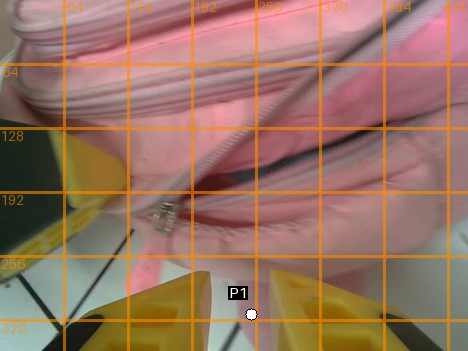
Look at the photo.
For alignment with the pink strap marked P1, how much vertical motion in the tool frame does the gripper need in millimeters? Down 59 mm.
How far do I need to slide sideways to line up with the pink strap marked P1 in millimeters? Right 7 mm.
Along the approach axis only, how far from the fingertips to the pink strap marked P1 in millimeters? 36 mm.
